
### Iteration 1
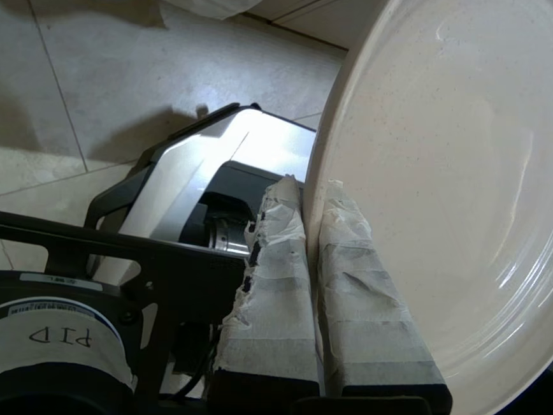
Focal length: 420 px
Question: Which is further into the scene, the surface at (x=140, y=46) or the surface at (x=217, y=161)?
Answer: surface at (x=140, y=46)

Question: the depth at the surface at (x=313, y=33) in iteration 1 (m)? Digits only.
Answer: 0.834

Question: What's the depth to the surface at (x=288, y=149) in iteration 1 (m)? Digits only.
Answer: 0.701


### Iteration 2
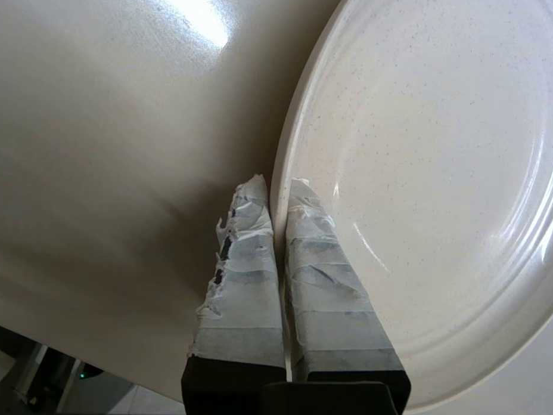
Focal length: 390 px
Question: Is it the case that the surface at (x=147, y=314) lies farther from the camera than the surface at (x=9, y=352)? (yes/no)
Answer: no

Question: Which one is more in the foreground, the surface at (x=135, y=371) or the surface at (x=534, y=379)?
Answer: surface at (x=135, y=371)

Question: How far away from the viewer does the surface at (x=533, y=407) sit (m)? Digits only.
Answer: 0.315

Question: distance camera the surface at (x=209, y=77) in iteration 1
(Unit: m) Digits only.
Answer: 0.851

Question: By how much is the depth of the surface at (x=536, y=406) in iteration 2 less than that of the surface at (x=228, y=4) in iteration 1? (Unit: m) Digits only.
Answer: 0.296

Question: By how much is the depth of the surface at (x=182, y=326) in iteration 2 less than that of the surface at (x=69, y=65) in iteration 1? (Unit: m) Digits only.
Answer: 0.598

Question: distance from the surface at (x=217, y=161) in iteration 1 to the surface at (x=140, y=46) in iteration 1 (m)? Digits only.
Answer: 0.318

